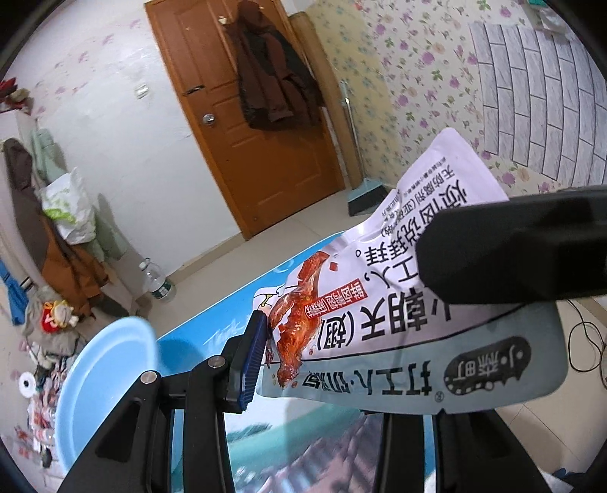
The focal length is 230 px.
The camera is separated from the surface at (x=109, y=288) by 1085 mm.
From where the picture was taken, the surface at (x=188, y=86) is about 1005 mm away.
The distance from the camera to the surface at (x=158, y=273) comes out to 1379 mm.
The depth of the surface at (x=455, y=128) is 776 mm.
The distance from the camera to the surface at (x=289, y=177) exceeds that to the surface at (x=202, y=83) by 557 mm.
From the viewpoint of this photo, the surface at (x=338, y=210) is 1591 mm away.
